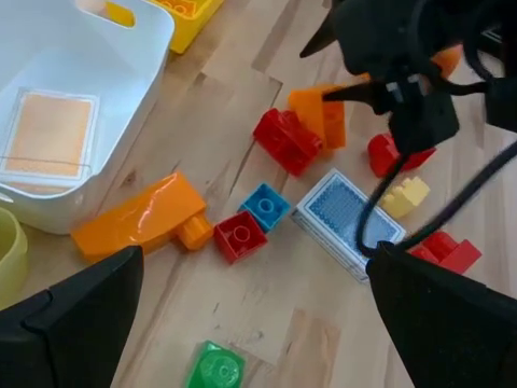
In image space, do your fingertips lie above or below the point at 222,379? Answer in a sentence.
The fingertips appear above the point at 222,379 in the frame.

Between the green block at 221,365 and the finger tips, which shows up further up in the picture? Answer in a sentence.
The finger tips are further up in the picture.

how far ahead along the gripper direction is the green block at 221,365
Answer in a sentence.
The forward offset of the green block at 221,365 from the gripper's fingertips along the gripper's pointing direction is 0.074 m.

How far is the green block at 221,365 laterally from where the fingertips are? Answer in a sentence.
The TCP must translate sideways to align with the green block at 221,365, by 0.013 m to the left.

